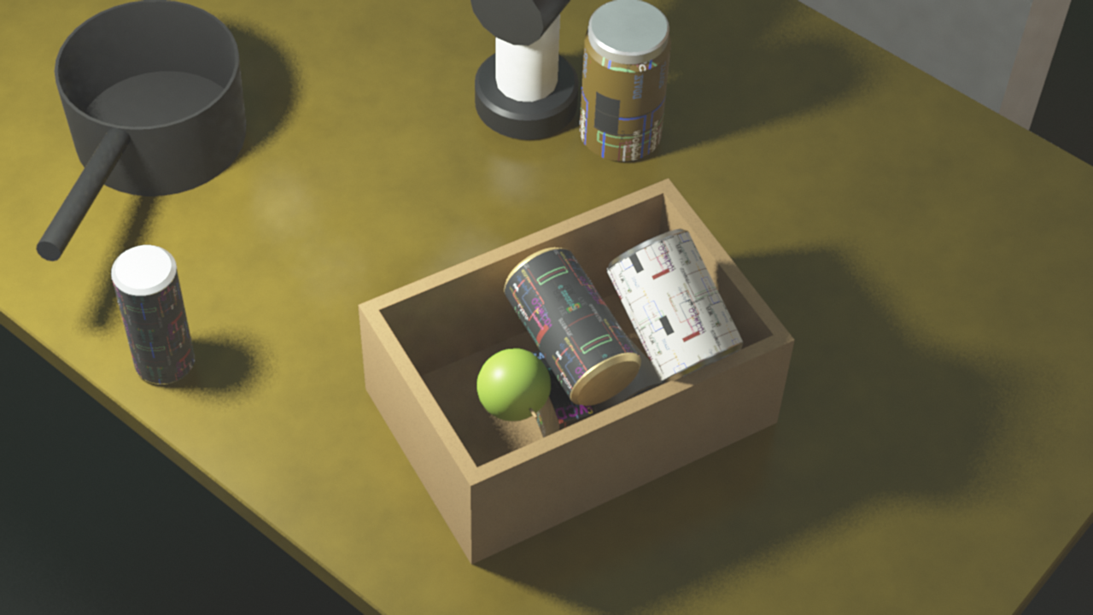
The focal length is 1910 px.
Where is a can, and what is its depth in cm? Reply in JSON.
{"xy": [154, 313], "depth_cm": 158.8}
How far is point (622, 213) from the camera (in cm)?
165.3
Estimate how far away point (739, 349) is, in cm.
154.3
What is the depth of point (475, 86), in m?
1.859
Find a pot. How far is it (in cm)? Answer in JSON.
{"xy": [146, 87], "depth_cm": 188.5}
